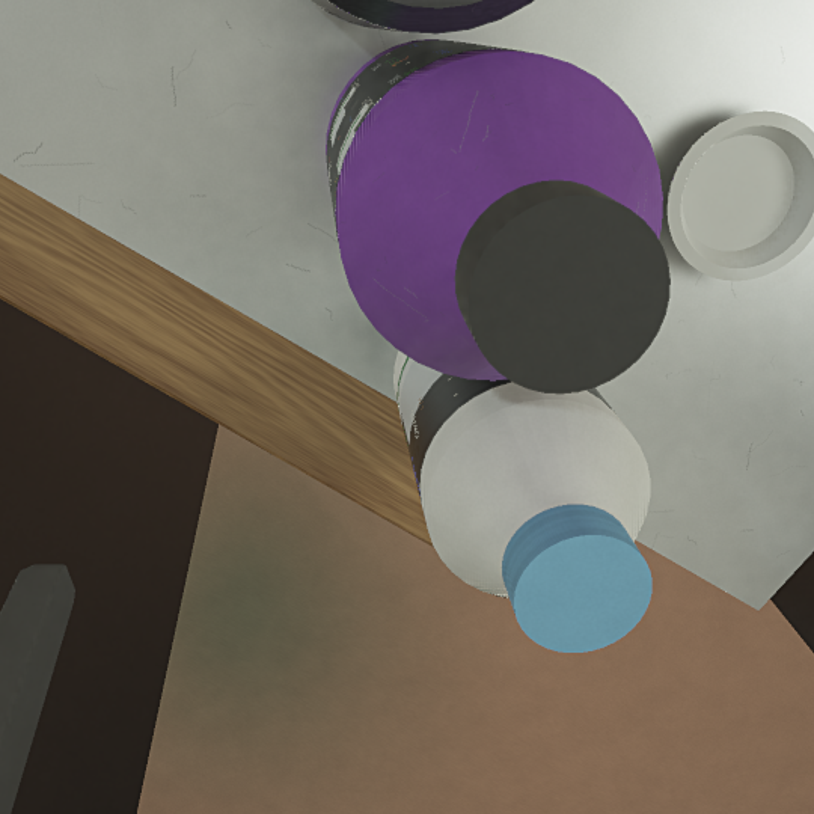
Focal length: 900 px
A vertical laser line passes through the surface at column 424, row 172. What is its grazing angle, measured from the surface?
31 deg
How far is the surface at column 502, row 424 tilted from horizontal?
59 deg
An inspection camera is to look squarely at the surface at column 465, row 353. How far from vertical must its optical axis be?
59 deg
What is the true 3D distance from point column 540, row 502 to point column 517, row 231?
9 centimetres
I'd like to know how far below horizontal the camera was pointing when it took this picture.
66 deg
